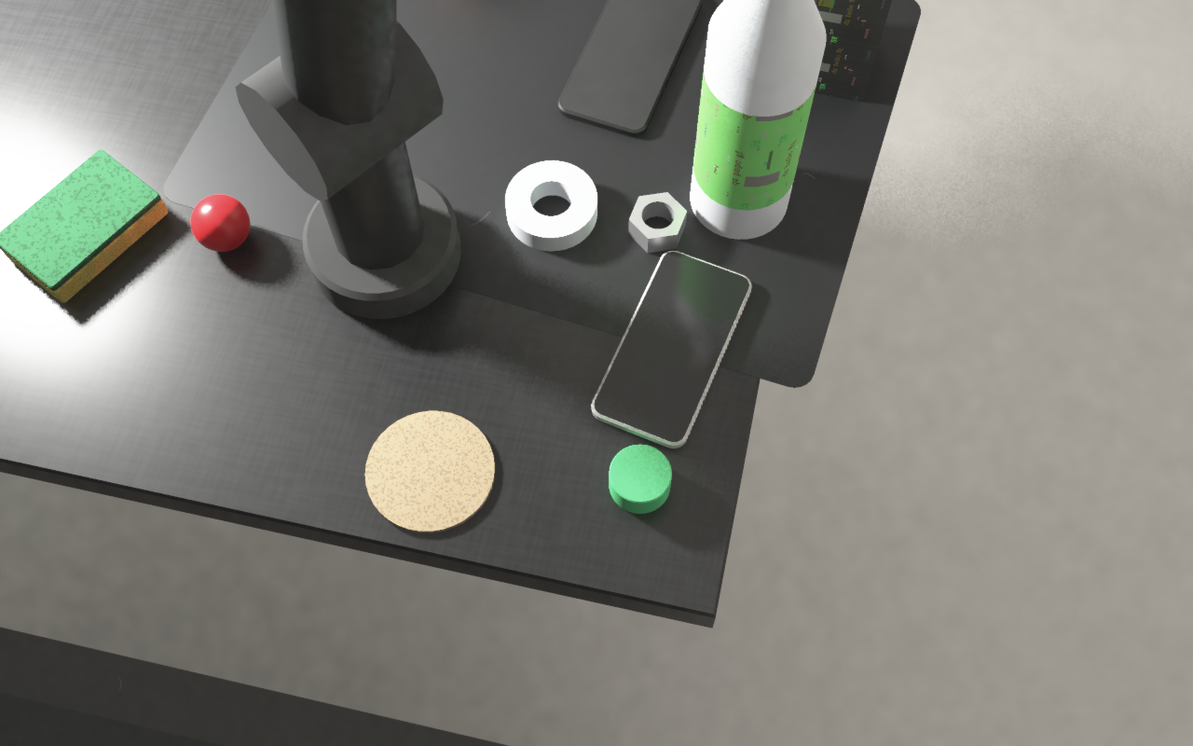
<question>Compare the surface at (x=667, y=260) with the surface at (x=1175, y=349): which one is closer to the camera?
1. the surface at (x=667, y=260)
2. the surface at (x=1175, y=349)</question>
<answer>1.</answer>
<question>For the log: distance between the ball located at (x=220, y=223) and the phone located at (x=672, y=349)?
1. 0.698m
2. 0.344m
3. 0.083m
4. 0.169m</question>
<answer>2.</answer>
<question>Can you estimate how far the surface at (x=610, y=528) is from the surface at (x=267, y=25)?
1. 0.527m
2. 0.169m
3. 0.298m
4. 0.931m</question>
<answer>1.</answer>
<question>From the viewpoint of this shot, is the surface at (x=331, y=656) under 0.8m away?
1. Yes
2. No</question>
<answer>2.</answer>
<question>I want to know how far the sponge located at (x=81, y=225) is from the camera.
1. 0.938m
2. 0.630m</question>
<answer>1.</answer>
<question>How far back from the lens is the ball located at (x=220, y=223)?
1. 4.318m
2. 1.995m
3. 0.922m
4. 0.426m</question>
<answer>3.</answer>
